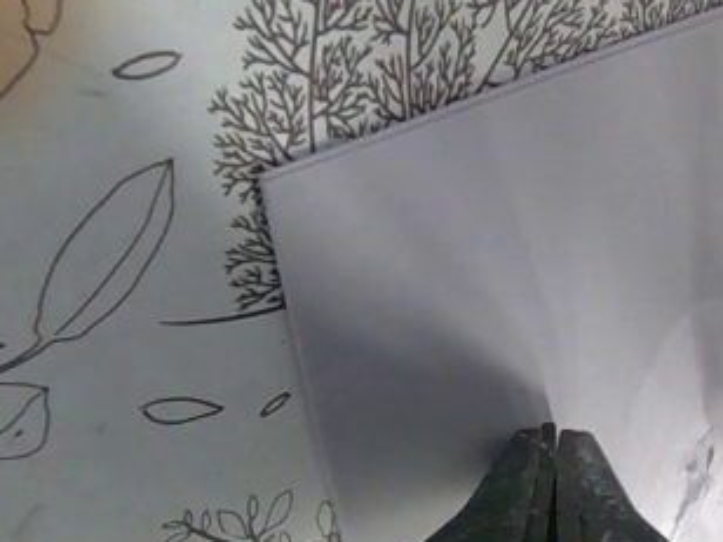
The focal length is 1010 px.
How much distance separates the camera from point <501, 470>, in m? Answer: around 0.119 meters
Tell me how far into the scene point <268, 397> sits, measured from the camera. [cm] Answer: around 11.9 centimeters
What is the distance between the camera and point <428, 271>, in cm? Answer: around 12.4 centimeters
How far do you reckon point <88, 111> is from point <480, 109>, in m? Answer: around 0.044 meters
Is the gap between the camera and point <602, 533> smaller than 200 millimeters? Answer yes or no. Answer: yes
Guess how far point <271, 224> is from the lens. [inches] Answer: around 4.3 inches
